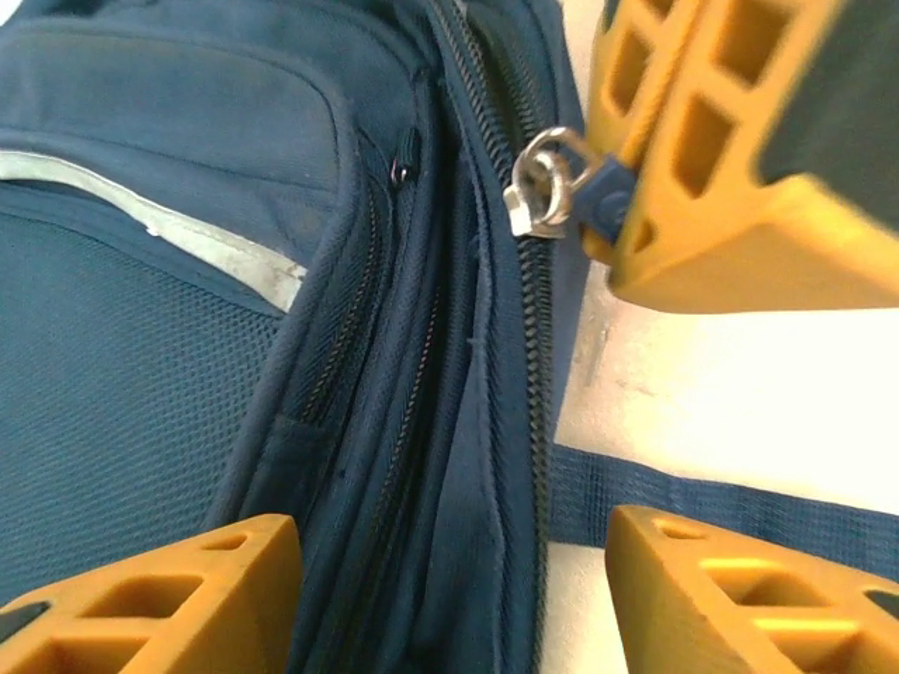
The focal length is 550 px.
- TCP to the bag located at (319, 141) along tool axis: 5.8cm
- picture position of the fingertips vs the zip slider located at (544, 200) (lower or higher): lower
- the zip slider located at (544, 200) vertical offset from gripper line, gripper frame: 5.4cm up
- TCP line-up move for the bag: 2.9cm left; 5.7cm up
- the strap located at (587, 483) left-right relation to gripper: right
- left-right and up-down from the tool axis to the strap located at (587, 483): 4.2cm right; 3.9cm down
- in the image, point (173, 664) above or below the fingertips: below
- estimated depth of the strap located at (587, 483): 16.2cm
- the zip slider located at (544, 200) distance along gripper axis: 1.1cm
